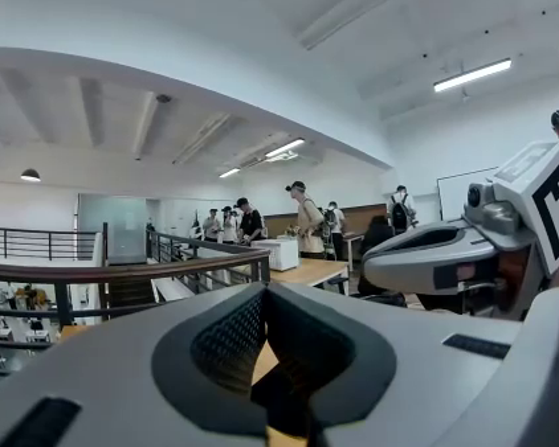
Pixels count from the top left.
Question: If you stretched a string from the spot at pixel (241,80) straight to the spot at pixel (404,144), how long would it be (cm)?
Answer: 377.9 cm.

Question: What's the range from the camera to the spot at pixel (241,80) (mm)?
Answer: 1310 mm.

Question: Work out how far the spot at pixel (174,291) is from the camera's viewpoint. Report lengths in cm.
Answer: 310.0 cm.

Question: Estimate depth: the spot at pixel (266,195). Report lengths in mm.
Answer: 6297 mm.

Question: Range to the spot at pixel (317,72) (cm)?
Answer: 210.3 cm.

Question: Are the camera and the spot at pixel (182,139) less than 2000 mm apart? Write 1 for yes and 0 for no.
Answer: 0

